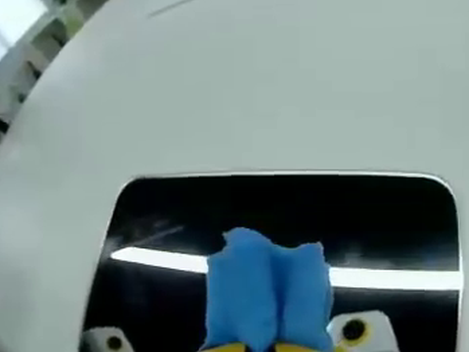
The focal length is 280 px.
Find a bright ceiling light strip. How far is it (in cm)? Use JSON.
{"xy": [343, 278], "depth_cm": 12.9}
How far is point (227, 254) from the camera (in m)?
0.122
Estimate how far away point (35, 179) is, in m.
0.313
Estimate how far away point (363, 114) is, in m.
0.169
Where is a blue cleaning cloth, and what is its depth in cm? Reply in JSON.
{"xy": [268, 289], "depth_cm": 11.1}
